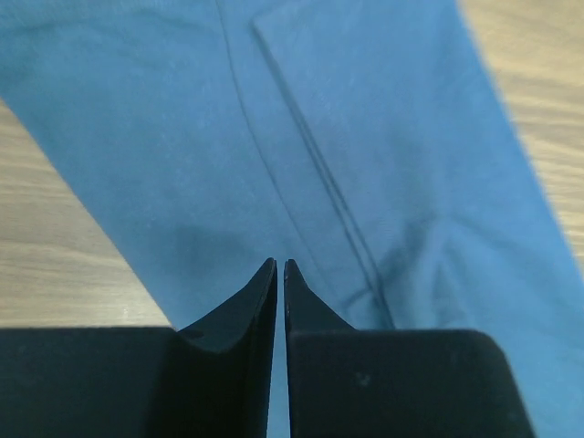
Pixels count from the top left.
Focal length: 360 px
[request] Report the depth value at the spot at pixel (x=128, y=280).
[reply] 199 mm
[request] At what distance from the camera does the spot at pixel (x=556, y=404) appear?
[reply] 248 mm
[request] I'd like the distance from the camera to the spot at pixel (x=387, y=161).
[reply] 206 mm
